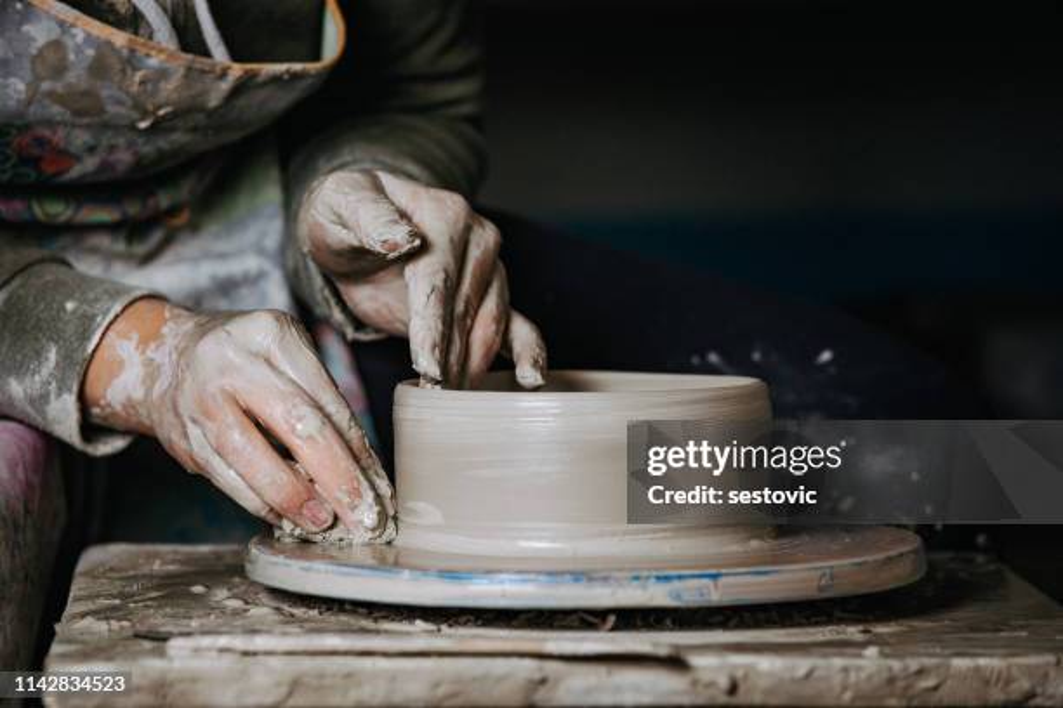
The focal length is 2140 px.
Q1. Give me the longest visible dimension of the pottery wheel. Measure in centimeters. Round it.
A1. I'd put the pottery wheel at 32 cm.

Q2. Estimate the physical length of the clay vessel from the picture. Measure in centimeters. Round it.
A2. around 19 cm

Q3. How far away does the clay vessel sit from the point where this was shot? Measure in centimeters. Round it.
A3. The clay vessel sits about 107 cm away.

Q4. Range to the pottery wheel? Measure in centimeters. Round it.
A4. Close to 99 cm.

